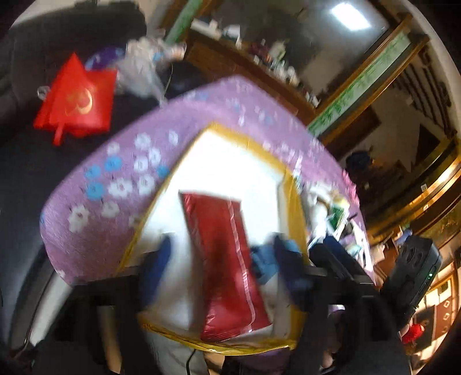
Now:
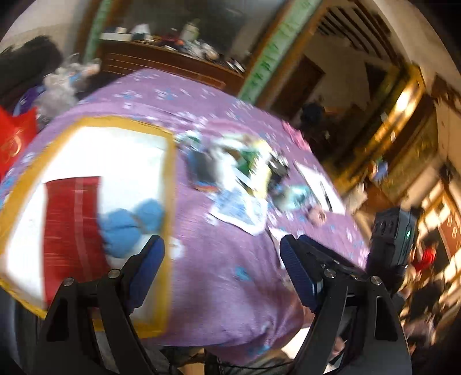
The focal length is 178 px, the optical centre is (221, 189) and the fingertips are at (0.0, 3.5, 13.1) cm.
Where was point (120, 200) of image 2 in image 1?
[253, 228]
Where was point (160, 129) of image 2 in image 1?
[278, 161]
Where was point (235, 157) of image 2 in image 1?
[327, 210]
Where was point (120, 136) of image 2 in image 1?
[241, 155]
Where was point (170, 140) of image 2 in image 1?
[286, 177]
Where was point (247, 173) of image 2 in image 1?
[335, 228]
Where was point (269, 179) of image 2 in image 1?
[341, 234]
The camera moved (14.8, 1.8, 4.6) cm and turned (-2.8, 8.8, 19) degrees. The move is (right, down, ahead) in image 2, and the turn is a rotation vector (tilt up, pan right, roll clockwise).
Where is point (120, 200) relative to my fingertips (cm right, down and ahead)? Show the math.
Same point in image 1: (253, 228)
Lens distortion: too large to triangulate
Depth by eye ≈ 18.5 cm
Right of the camera ≈ -12.0 cm
Down from the camera ≈ 1.3 cm
Offset = (right, down, depth) - fingertips = (-12.0, 1.3, 18.5) - (0.0, 3.5, 13.1) = (-12.0, -2.2, 5.4) cm
Between the fingers? no
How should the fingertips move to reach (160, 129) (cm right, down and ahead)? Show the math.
Same point in image 1: (278, 161)
Lens distortion: too large to triangulate
Depth by eye ≈ 27.0 cm
Right of the camera ≈ -10.0 cm
Down from the camera ≈ -9.8 cm
Offset = (right, down, depth) - fingertips = (-10.0, -9.8, 27.0) - (0.0, 3.5, 13.1) = (-10.0, -13.3, 13.9) cm
Between the fingers? no
